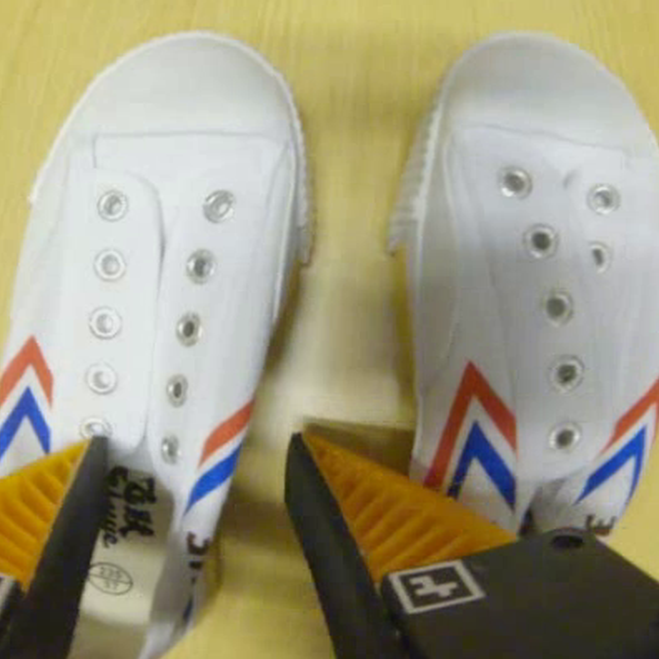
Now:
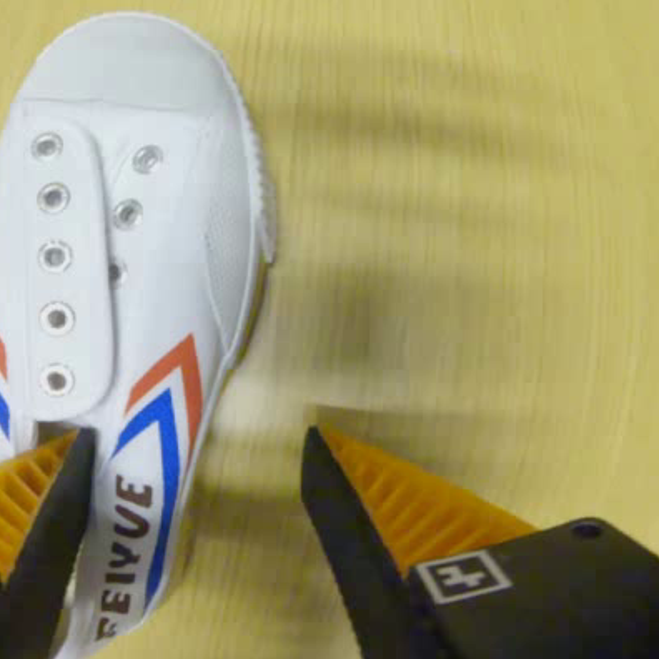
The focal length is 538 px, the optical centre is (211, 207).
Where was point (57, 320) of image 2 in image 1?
[572, 372]
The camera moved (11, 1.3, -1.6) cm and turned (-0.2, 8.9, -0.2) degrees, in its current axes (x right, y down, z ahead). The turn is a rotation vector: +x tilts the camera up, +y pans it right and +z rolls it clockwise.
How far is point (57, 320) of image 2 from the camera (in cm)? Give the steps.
In image 1: (572, 372)
Lens distortion: too large to triangulate
Depth ≈ 13.2 cm
